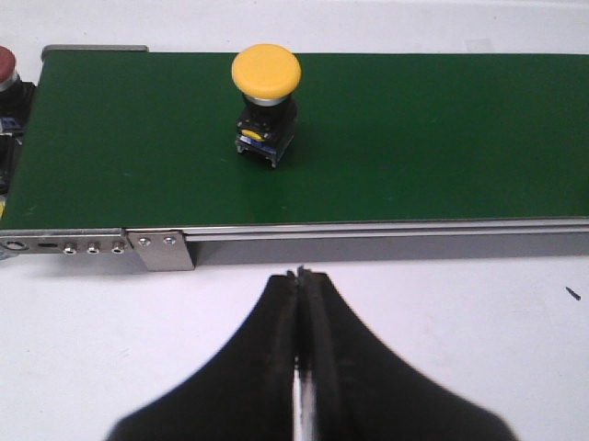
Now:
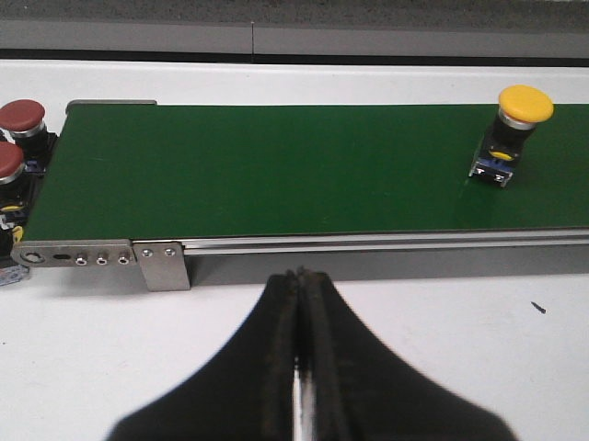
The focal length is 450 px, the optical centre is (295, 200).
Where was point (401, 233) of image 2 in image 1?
[434, 222]
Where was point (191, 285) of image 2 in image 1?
[196, 265]
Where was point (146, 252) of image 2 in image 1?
[143, 240]
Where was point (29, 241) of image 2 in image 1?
[9, 230]
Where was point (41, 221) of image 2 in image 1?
[22, 203]
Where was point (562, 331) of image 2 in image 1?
out of view
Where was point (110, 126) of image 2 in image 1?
[95, 79]
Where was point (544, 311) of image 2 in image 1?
[579, 298]
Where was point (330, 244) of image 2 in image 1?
[352, 232]
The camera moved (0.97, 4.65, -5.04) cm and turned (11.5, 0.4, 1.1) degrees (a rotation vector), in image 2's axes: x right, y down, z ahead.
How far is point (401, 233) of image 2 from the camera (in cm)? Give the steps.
Match in image 1: (434, 222)
Lens distortion: small
With the camera's turn undone = (434, 222) rotated by (-11.5, -0.4, -1.1) degrees = (436, 312)
Disparity in y = 312 - 233 = 79 px
Pixels from centre = 312 - 200 = 112 px
Depth = (focal length * move down - pixels from centre * move ahead) / disparity = (450 * 4.65 - 112 * (-5.04)) / 79 = (2092.5 - (-564.48)) / 79 = 2656.98 / 79 = 33.6 cm
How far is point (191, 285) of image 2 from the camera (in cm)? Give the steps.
Match in image 1: (196, 265)
Lens distortion: small
With the camera's turn undone = (196, 265) rotated by (-11.5, -0.4, -1.1) degrees = (190, 364)
Disparity in y = 364 - 285 = 79 px
Pixels from centre = 364 - 200 = 164 px
Depth = (focal length * move down - pixels from centre * move ahead) / disparity = (450 * 4.65 - 164 * (-5.04)) / 79 = (2092.5 - (-826.56)) / 79 = 2919.06 / 79 = 37.0 cm
